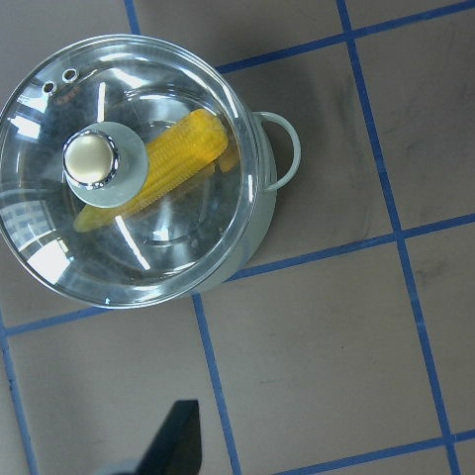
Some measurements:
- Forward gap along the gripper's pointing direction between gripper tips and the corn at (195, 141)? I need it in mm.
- approx. 284 mm
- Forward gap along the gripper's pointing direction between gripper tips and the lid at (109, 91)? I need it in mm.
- approx. 291 mm
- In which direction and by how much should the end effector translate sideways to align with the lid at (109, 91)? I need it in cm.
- 19.6 cm left
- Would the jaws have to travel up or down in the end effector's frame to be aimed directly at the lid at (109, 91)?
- up
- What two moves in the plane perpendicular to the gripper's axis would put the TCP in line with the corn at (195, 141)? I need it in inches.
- 4.5 in left, then 4.9 in up
